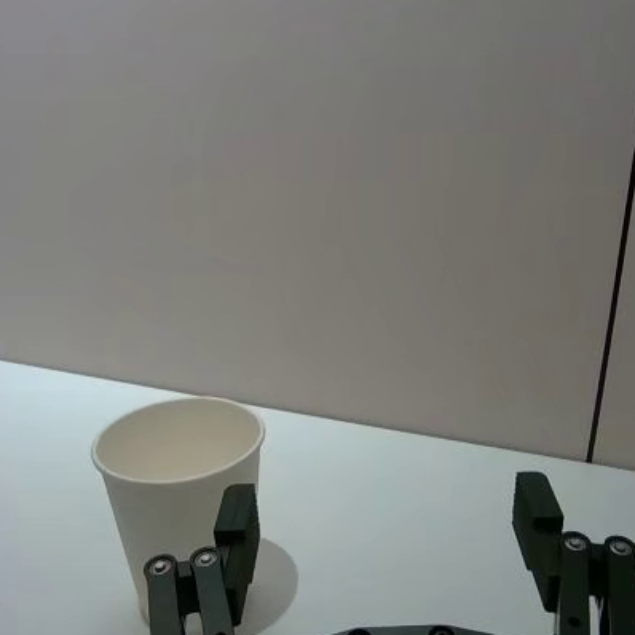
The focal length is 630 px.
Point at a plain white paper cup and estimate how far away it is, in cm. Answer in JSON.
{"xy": [168, 460], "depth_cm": 37.1}
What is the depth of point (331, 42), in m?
0.460
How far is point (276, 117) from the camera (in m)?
0.492
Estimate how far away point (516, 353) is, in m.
0.504
